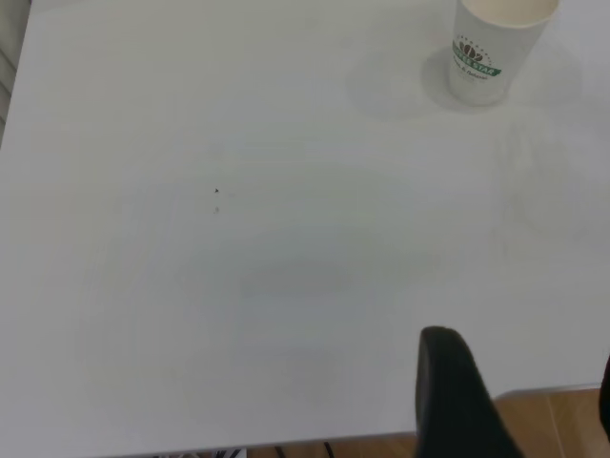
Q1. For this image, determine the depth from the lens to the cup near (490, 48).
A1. Roughly 51.6 centimetres.

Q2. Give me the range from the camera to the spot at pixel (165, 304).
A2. Roughly 51.4 centimetres.

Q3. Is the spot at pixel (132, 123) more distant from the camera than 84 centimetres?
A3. No.

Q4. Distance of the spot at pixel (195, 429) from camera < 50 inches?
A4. Yes.

